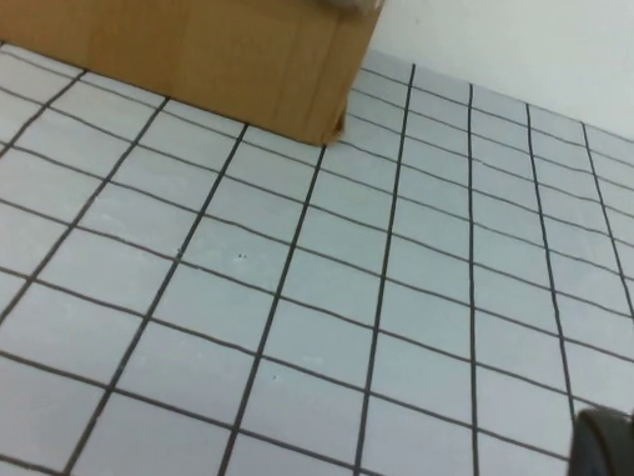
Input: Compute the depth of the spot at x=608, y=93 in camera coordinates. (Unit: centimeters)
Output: 58.0
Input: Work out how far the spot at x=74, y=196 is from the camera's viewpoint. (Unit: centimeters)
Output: 35.2
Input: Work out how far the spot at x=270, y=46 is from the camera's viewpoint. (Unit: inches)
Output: 16.3
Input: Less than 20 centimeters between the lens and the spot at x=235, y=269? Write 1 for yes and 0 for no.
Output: 0
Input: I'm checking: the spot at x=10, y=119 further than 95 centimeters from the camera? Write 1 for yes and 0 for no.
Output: 0
